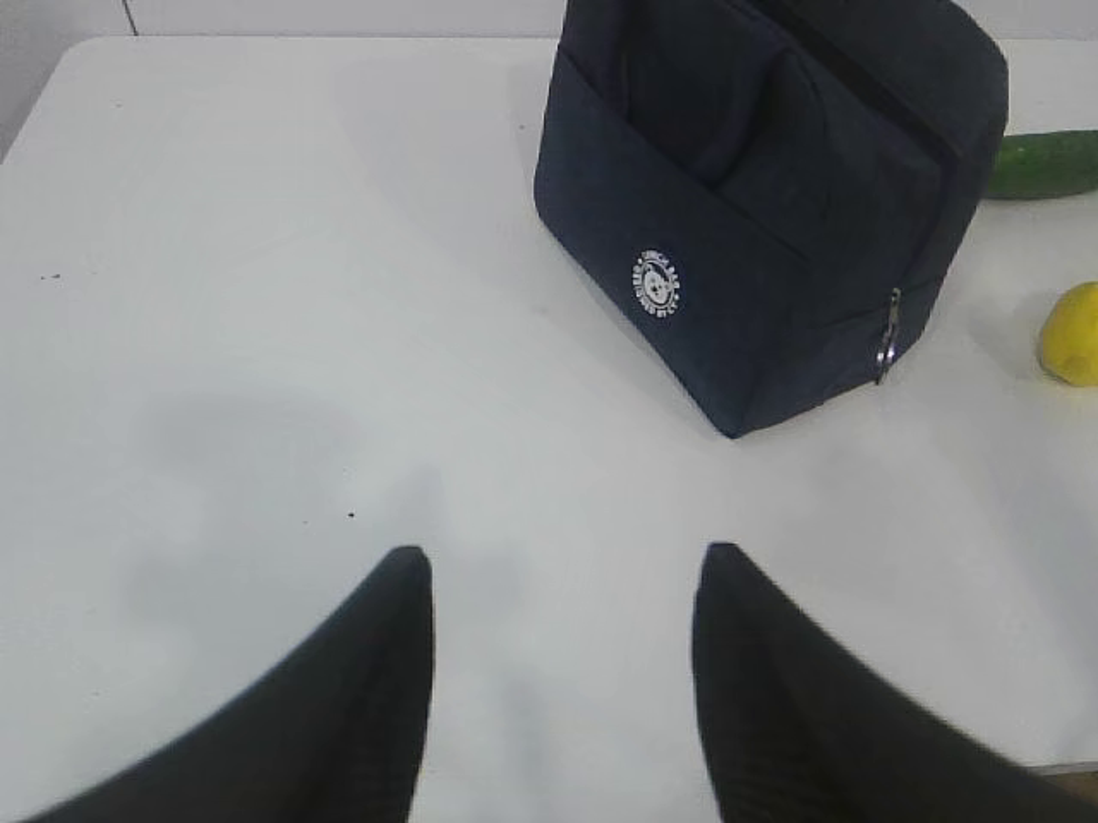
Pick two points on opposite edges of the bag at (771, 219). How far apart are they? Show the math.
Physical size ≈ 24.1 cm
Edges: (541, 219), (970, 219)
Size in pixels = 970 - 541 = 429 px
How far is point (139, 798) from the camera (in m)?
0.064
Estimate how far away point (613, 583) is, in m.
0.384
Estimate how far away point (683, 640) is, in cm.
36.9
